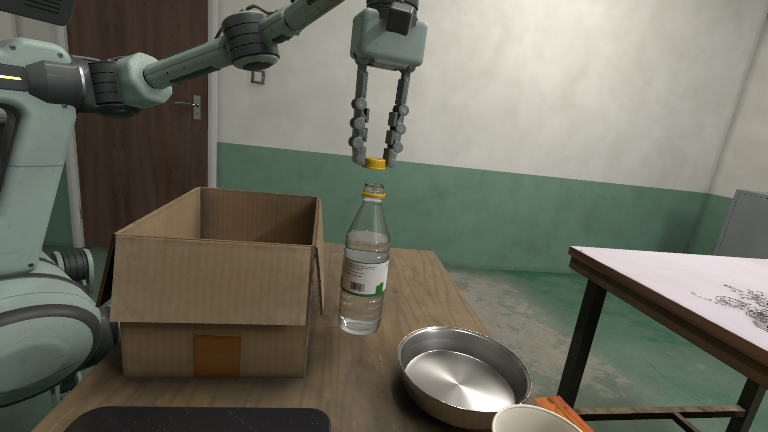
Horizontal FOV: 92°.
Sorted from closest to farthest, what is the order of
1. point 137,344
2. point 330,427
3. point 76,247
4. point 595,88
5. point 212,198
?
point 330,427 < point 137,344 < point 212,198 < point 76,247 < point 595,88

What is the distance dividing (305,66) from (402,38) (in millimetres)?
2195

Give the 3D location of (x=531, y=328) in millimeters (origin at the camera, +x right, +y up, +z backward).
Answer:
(859, -655, -2151)

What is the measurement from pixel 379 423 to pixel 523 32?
283.8cm

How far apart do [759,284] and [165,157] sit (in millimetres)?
2893

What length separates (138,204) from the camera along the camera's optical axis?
2.489m

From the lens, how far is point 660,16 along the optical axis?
2.699m

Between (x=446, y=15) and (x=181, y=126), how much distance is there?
189.8 centimetres

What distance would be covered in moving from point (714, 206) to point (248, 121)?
148.08 inches

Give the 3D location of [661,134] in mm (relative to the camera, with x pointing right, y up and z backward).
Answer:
(2216, 651, -2949)

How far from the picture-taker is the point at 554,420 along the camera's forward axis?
0.298 m

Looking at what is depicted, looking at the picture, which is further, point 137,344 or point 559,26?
point 559,26

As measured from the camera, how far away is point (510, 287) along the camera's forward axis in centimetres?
270.6

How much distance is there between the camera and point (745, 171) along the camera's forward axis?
9.466ft

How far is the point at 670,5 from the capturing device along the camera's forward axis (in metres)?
2.690

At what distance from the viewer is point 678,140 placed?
9.798 feet

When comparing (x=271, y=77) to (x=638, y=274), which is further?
(x=271, y=77)

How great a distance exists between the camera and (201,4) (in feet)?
7.376

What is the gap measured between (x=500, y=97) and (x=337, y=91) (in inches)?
46.13

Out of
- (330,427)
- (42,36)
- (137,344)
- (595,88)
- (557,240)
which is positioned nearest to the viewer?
(330,427)

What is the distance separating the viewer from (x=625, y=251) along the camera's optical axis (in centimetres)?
112.8

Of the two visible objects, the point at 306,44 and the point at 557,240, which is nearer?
the point at 306,44

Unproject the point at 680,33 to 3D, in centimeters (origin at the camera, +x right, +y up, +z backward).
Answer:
(221.3, 136.2, -275.6)
